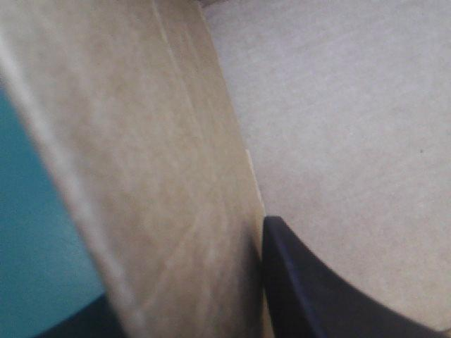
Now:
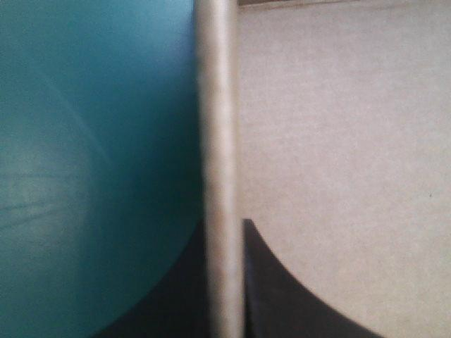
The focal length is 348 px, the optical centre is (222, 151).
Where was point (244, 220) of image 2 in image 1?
on the gripper
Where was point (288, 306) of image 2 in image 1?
on the gripper
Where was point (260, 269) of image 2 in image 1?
on the gripper
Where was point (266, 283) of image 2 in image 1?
on the gripper
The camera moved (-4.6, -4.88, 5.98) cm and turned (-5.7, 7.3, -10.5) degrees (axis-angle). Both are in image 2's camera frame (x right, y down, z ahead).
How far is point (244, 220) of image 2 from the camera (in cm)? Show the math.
Same point in image 1: it moves with the camera, so can't triangulate
Estimated depth ≈ 11.4 cm
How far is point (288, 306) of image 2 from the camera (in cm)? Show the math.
Same point in image 1: it moves with the camera, so can't triangulate
Estimated depth ≈ 6.8 cm
